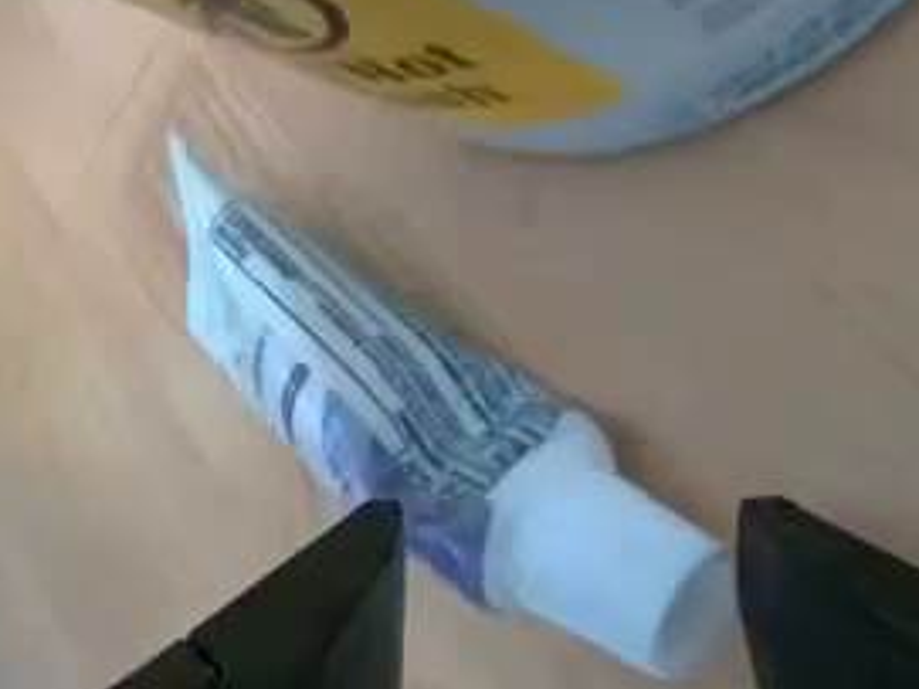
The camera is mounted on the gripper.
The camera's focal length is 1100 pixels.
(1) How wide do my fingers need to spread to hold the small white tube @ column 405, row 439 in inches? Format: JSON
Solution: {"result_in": 1}
